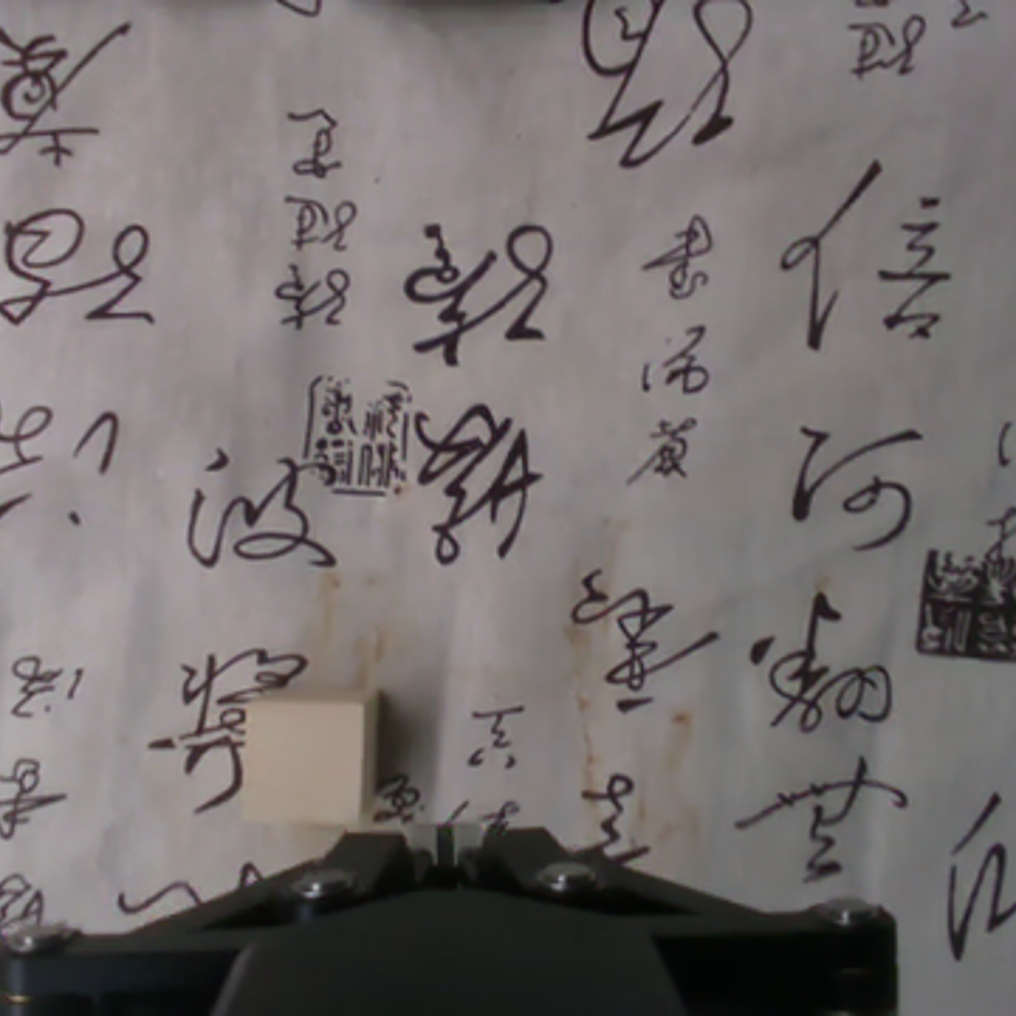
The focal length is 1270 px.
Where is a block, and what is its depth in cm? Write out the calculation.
Location: (311, 729)
Opposite edges: (306, 821), (311, 692)
Size in pixels = √((311 − 306)² + (821 − 692)²) = 129 px
Actual size ≈ 3.4 cm
Distance = focal length × actual size / size in pixels = 1270 × 3.4 / 129 = 33.5 cm
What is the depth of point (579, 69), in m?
0.331
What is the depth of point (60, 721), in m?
0.341
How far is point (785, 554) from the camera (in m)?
0.342
